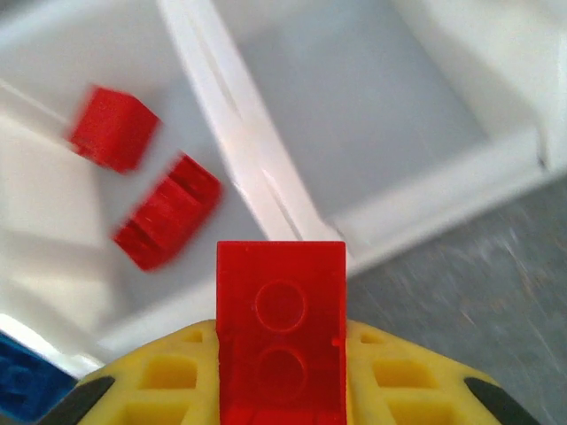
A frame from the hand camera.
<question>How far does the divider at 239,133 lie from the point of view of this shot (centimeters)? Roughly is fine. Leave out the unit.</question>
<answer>12</answer>
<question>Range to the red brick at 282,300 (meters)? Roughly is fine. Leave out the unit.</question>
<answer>0.08</answer>
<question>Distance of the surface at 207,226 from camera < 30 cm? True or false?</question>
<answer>true</answer>
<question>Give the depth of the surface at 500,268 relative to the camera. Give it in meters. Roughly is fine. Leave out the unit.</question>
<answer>0.17</answer>
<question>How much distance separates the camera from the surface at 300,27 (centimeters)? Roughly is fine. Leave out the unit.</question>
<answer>23</answer>
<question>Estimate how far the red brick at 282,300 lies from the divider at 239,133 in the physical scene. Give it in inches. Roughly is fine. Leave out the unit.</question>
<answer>3</answer>
